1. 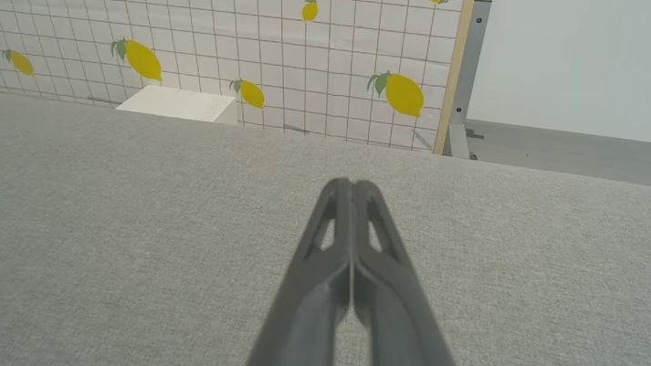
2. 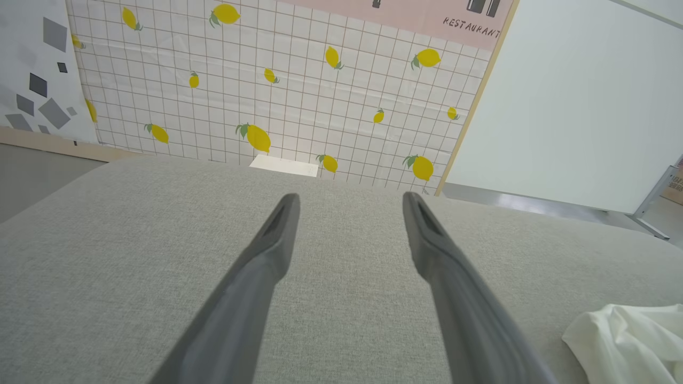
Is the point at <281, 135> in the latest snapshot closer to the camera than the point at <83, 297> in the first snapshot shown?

nope

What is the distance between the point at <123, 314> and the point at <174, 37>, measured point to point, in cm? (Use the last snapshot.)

81.5

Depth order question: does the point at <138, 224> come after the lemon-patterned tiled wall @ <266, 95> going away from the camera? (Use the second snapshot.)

nope

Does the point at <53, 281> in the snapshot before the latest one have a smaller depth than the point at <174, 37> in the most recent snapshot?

yep

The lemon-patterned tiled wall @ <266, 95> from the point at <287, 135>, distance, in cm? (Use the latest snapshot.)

13.7

